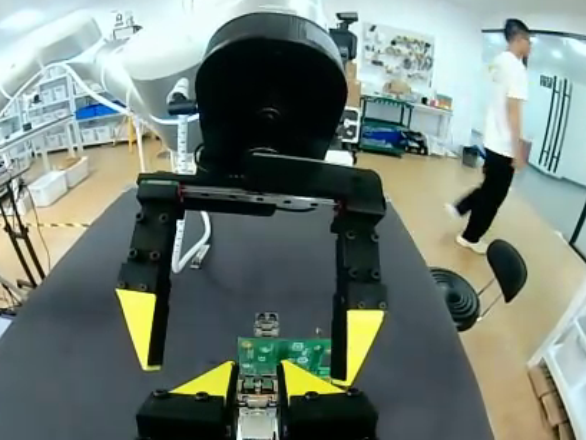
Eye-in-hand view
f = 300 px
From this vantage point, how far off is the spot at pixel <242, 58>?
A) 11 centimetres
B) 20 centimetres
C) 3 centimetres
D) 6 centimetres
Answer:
A
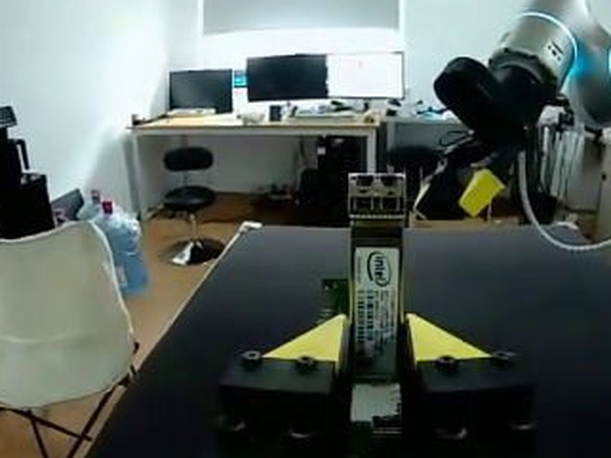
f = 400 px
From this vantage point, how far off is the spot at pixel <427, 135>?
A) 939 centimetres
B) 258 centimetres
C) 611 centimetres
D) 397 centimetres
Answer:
B
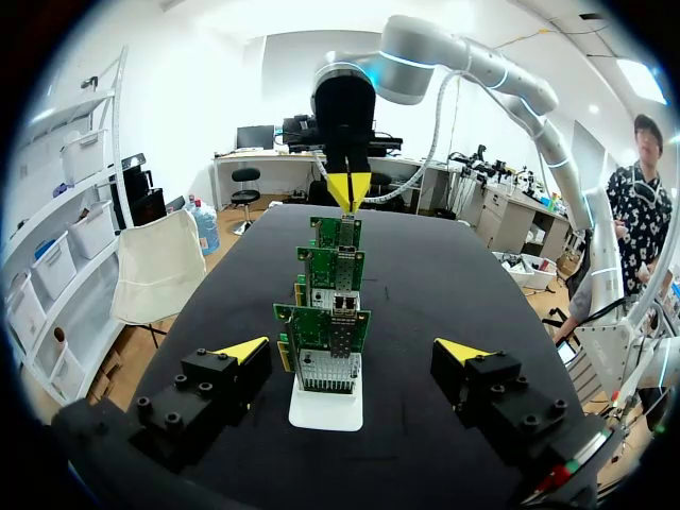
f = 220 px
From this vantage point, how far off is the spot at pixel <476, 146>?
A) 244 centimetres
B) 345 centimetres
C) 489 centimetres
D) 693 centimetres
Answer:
A
